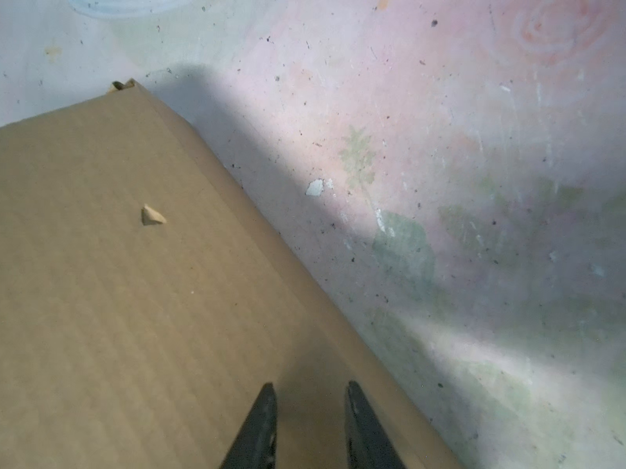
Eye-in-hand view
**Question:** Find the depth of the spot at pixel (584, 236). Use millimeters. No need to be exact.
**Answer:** 135

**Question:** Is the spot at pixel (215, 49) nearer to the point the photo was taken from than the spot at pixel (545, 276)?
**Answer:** No

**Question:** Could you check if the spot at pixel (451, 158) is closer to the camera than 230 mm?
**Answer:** Yes

